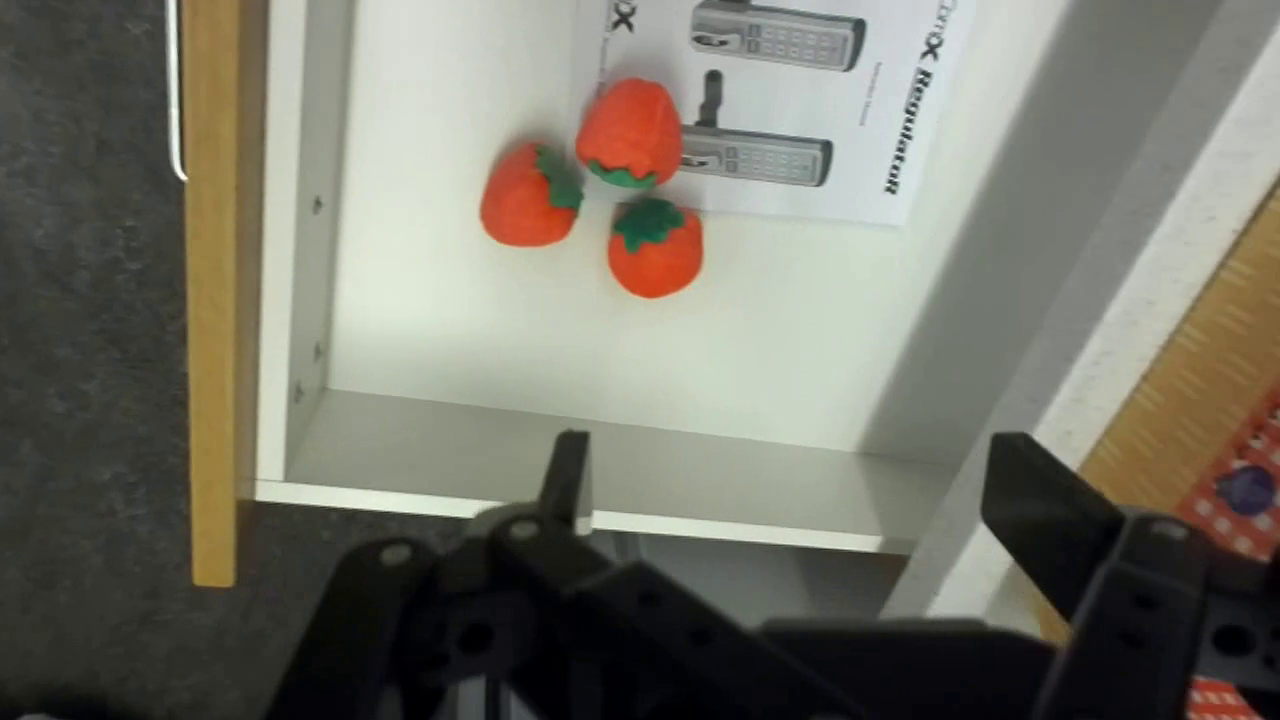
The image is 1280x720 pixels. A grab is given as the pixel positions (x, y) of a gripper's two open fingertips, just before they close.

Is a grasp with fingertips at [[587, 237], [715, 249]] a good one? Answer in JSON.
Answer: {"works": true}

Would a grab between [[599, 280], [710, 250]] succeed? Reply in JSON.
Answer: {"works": true}

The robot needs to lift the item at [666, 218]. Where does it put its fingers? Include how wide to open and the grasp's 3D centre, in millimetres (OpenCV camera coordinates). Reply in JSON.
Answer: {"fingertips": [[590, 268], [717, 215]], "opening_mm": 75, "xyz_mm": [6, -65, 400]}

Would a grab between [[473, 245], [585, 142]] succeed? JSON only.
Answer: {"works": false, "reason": "blocked"}

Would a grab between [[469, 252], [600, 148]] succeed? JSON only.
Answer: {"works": false, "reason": "blocked"}

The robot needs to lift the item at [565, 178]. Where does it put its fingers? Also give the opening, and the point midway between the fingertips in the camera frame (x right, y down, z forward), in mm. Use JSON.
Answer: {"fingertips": [[461, 190], [599, 200]], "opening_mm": 70, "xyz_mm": [-57, -86, 379]}

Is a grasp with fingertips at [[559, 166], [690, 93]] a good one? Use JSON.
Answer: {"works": false, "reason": "blocked"}

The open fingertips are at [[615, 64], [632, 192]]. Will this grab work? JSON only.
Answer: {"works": true}

